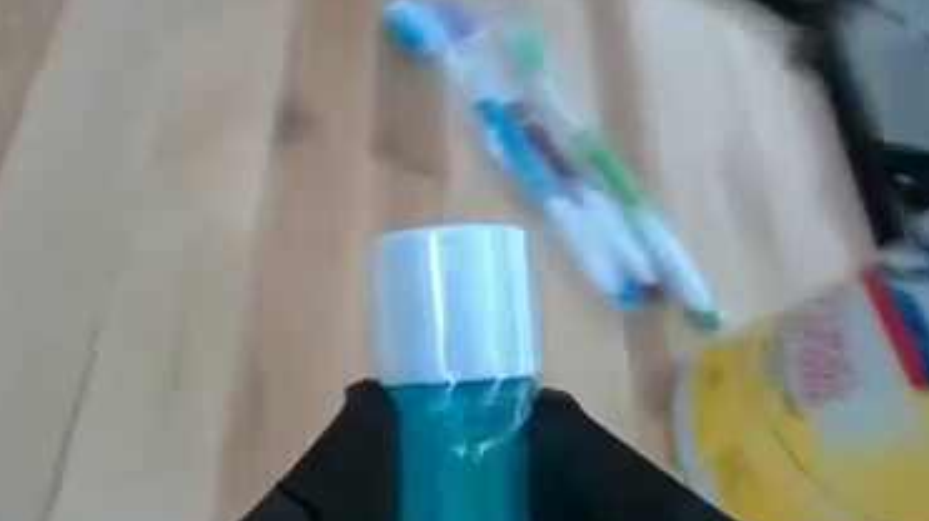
Does the white cap at column 451, row 279 surpass 4 centimetres in width? True or false? -> false
quick check: the slim toothbrush at column 587, row 144 or the white cap at column 451, row 279 closer to cam? -> the white cap
